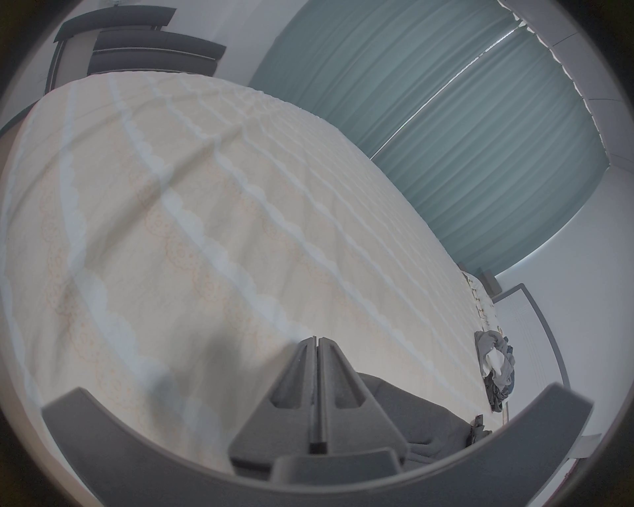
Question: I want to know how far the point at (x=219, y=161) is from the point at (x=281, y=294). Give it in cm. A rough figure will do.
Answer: Best guess: 16 centimeters.

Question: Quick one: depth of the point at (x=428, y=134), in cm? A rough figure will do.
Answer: Approximately 104 centimeters.

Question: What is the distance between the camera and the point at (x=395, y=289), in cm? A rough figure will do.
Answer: Estimated at 24 centimeters.

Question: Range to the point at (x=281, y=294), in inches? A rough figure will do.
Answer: It's roughly 5 inches from the lens.

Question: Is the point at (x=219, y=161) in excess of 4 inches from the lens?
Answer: Yes

